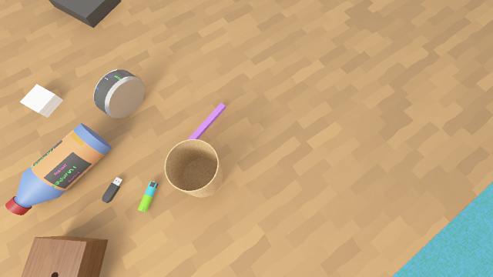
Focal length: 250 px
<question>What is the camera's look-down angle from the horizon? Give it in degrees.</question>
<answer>70</answer>
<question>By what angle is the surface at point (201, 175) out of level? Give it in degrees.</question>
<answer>0</answer>
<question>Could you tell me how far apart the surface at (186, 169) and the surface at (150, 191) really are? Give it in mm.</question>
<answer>69</answer>
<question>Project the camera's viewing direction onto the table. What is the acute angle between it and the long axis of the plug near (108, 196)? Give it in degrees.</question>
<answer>26</answer>
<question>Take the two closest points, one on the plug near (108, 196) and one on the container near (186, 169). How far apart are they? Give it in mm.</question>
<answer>103</answer>
